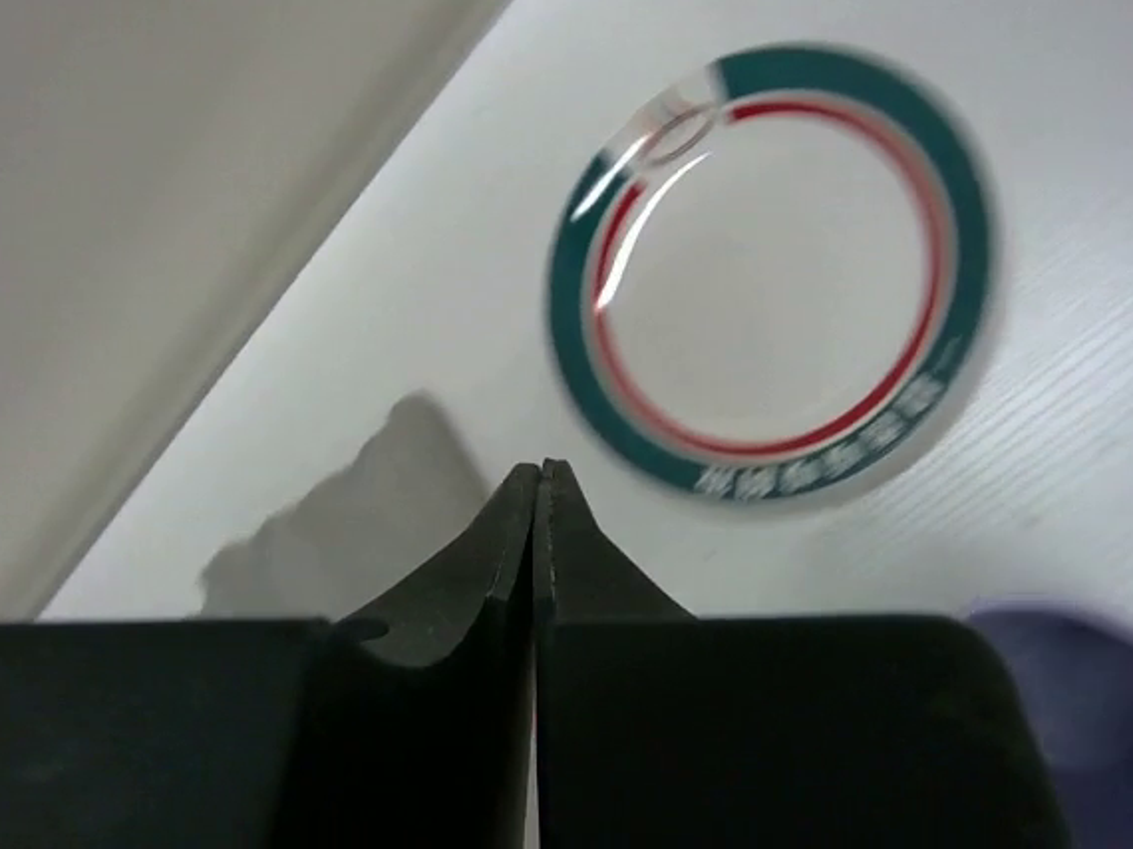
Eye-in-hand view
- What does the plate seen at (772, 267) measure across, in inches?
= 8.0
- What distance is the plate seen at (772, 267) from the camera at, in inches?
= 13.5
